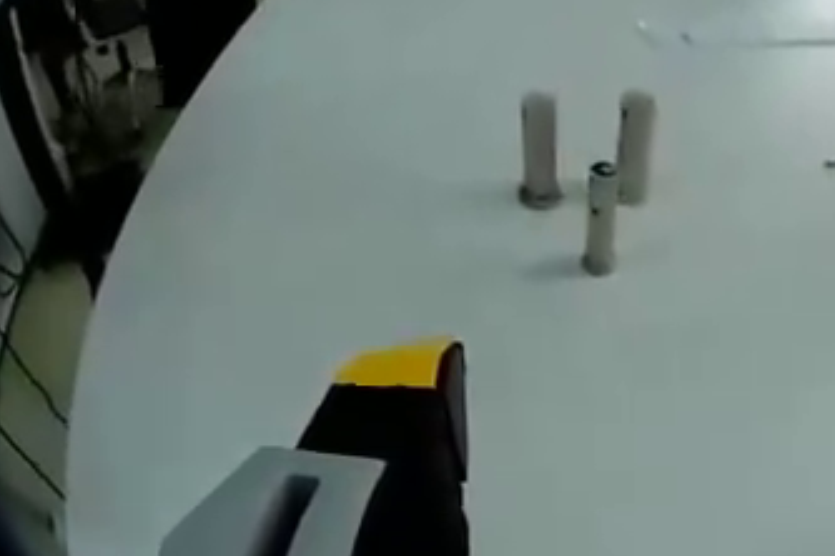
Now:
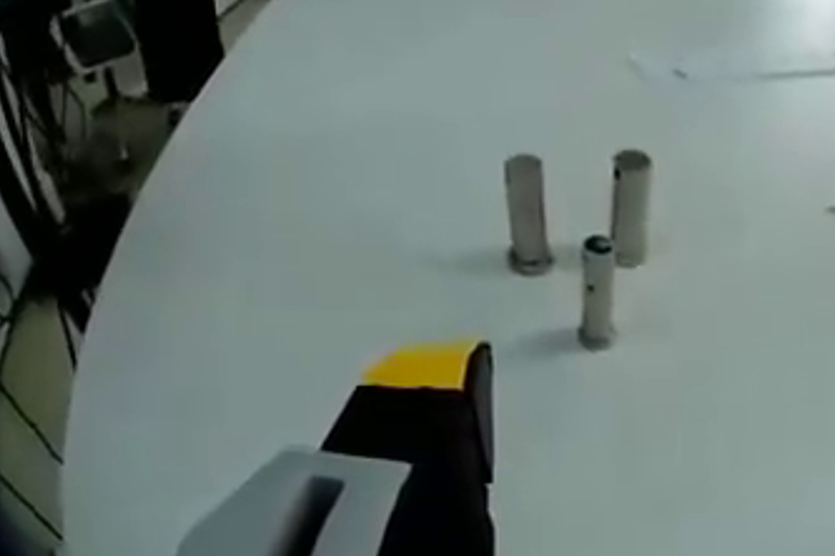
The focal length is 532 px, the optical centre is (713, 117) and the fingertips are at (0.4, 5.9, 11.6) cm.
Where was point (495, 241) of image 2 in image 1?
[507, 178]
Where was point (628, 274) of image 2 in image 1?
[630, 211]
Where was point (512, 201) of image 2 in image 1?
[526, 138]
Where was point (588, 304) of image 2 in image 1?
[592, 233]
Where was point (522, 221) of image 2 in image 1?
[534, 158]
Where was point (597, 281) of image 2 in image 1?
[602, 206]
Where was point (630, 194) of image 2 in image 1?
[636, 133]
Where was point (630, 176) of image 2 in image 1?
[636, 116]
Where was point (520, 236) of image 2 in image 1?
[531, 172]
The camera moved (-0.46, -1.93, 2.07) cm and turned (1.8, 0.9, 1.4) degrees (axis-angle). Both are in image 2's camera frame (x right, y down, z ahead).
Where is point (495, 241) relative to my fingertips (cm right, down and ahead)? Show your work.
Match in image 1: (507, 178)
Lens distortion: too large to triangulate
Depth ≈ 28.1 cm
Right of the camera ≈ -12.5 cm
Down from the camera ≈ 7.1 cm
Offset = (right, down, depth) − fingertips = (-12.5, 7.1, 28.1) − (0.4, 5.9, 11.6) = (-12.9, 1.2, 16.5) cm
Between the fingers? no
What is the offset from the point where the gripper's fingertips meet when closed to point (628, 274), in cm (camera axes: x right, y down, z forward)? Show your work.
Match in image 1: (630, 211)
Lens distortion: too large to triangulate
Depth ≈ 28.1 cm
Right of the camera ≈ -4.7 cm
Down from the camera ≈ 8.6 cm
Offset = (right, down, depth) − fingertips = (-4.7, 8.6, 28.1) − (0.4, 5.9, 11.6) = (-5.1, 2.7, 16.5) cm
Between the fingers? no
